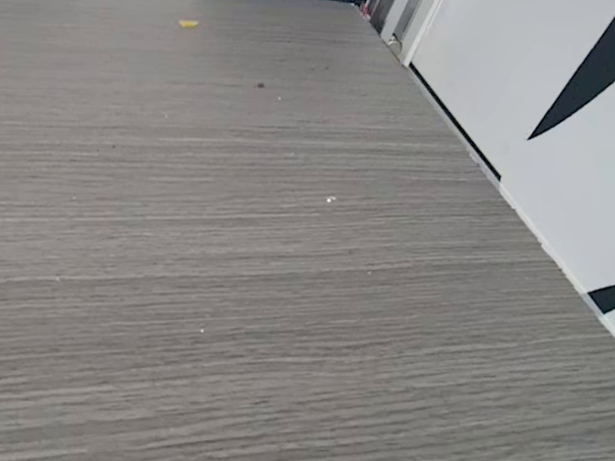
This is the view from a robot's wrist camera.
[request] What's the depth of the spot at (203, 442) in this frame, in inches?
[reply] 7.2 inches
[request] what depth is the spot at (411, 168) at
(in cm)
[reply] 34.4 centimetres
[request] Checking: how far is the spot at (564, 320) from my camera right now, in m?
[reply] 0.296 metres
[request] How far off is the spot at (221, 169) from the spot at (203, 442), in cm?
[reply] 14.0 centimetres
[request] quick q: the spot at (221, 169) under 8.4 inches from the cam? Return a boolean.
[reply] false
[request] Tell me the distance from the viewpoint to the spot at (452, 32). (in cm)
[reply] 49.9 centimetres
